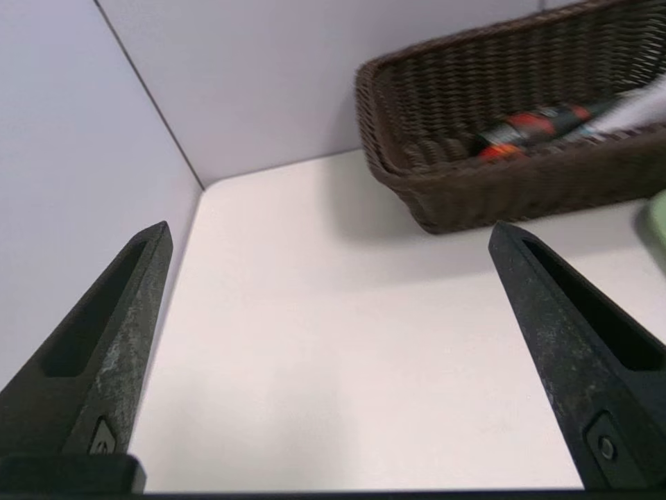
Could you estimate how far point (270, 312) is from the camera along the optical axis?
0.41 m

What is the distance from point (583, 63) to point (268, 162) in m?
0.34

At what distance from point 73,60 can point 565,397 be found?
42.5 cm

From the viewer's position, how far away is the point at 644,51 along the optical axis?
1.441 ft

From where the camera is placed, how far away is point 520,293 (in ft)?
0.37

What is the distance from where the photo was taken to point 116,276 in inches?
3.63

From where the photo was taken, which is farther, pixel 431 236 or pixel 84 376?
pixel 431 236

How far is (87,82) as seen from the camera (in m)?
0.38

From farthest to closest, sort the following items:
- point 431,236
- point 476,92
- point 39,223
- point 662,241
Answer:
point 476,92 → point 431,236 → point 662,241 → point 39,223

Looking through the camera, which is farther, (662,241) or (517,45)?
(517,45)

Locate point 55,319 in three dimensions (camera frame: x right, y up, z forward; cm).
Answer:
(-20.3, -5.1, 30.9)

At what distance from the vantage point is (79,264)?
0.34 m

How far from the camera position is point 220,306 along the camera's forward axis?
42.4 centimetres

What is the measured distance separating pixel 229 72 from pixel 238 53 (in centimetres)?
2.4

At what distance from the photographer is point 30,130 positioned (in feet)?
1.02

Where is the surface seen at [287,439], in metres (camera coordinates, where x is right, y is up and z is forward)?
(-0.034, -0.138, 0.324)

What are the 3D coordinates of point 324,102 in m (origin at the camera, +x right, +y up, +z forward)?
(-0.011, 0.163, 0.493)

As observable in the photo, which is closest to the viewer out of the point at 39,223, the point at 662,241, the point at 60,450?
the point at 60,450

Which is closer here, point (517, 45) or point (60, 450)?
point (60, 450)

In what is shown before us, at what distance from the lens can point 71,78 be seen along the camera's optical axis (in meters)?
0.36

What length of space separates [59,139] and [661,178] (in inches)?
18.44

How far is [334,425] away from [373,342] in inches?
2.82

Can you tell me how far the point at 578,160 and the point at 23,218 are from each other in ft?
1.26
